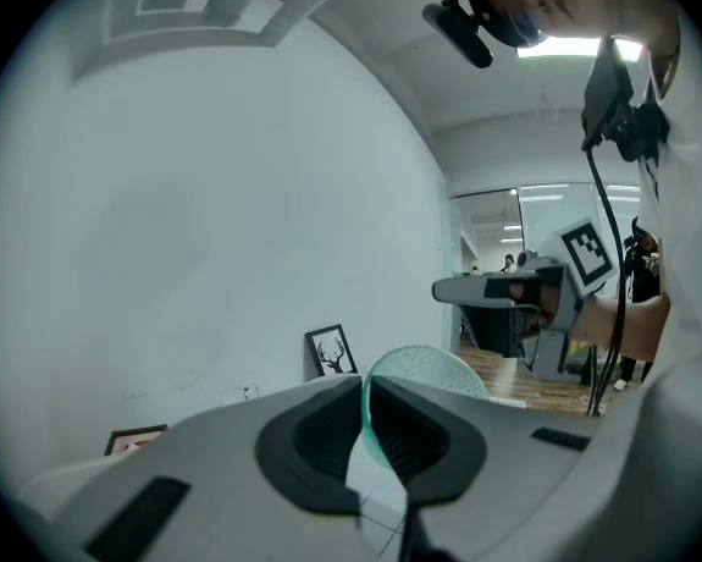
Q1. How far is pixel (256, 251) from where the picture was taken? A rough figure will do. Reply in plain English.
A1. It's 17 inches away.

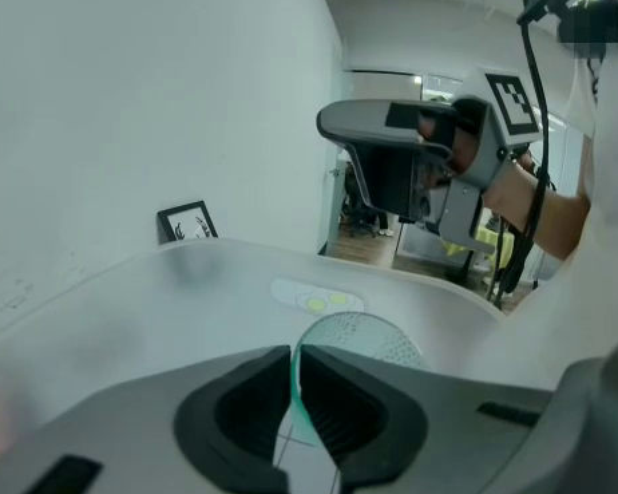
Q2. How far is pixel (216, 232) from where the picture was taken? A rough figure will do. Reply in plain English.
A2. It's 25 inches away.

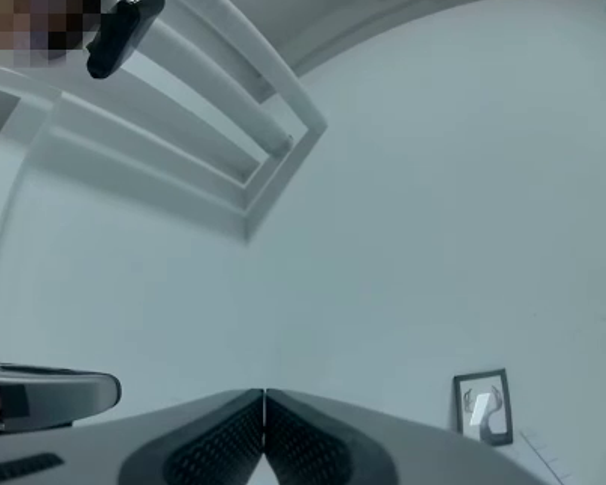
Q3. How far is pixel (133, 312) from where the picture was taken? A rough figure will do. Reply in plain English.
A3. It's 20 inches away.

